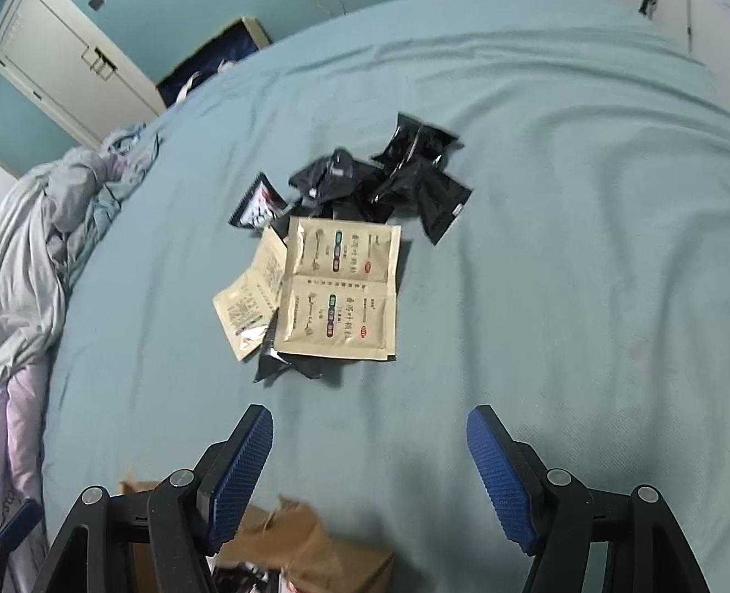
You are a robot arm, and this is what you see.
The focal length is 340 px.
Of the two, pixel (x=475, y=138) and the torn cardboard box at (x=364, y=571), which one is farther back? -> pixel (x=475, y=138)
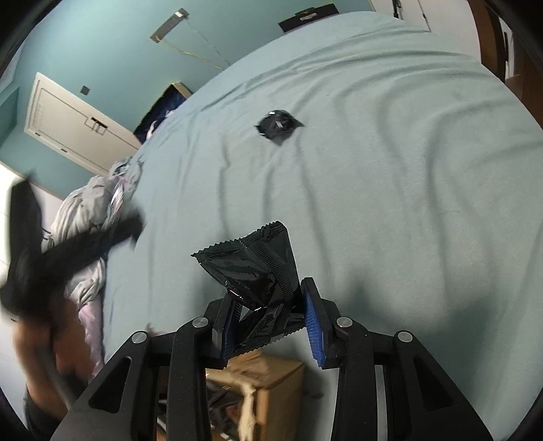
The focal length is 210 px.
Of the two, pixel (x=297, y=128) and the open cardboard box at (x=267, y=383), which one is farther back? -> pixel (x=297, y=128)
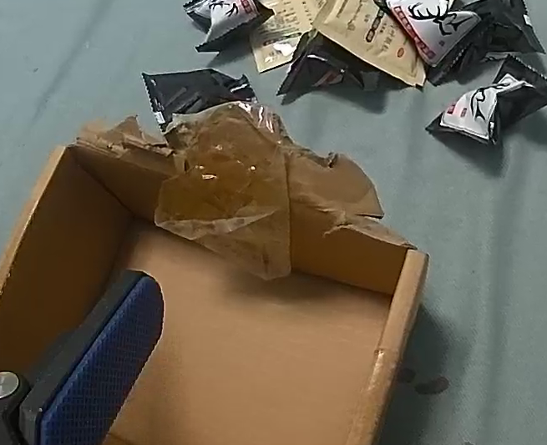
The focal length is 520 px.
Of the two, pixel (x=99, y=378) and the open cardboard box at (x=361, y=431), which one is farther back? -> open cardboard box at (x=361, y=431)
